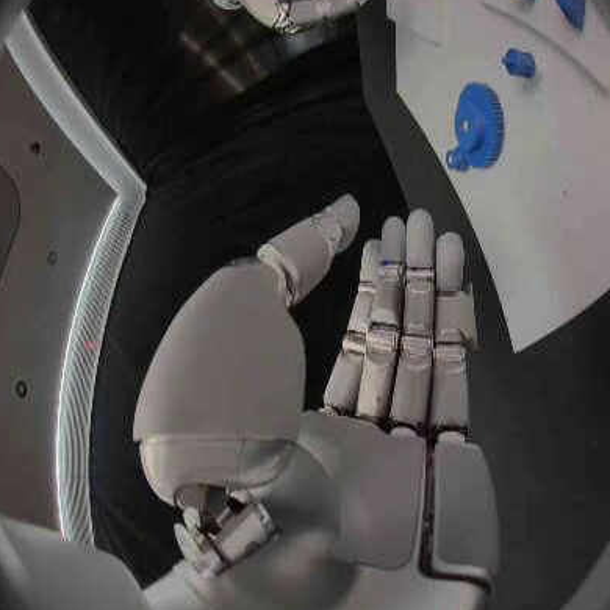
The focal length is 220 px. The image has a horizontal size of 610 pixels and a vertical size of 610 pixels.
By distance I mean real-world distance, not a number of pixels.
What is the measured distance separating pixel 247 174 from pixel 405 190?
81.3 centimetres

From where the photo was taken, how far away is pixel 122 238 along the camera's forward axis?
1.118 meters

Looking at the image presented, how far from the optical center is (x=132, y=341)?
90.2 centimetres

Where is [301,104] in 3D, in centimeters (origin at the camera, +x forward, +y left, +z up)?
(92.5, 2.7, 83.4)

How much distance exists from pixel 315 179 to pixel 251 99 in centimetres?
54.7

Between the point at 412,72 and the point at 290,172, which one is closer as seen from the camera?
the point at 412,72

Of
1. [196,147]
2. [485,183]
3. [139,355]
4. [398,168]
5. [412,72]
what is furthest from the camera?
[196,147]

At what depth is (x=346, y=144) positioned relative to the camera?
823mm

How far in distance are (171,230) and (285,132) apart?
0.749 meters

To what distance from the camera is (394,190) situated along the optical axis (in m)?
0.697

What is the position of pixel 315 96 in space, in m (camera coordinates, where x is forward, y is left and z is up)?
(0.886, -0.045, 0.846)

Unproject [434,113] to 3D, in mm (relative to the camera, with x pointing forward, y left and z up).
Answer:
(189, -156, 185)

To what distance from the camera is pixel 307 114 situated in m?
0.956

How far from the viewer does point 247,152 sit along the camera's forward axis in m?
1.002

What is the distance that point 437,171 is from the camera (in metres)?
0.231

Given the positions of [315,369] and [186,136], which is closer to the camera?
[315,369]

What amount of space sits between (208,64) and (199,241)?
70.2cm

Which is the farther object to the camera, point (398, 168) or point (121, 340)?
point (121, 340)

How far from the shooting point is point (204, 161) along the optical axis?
43.98 inches

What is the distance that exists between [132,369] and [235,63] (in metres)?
1.280

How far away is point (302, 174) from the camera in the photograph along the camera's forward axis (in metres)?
0.845

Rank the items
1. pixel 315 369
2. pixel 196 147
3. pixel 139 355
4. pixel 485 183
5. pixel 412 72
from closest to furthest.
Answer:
pixel 485 183
pixel 412 72
pixel 315 369
pixel 139 355
pixel 196 147

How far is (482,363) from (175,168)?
1.693m
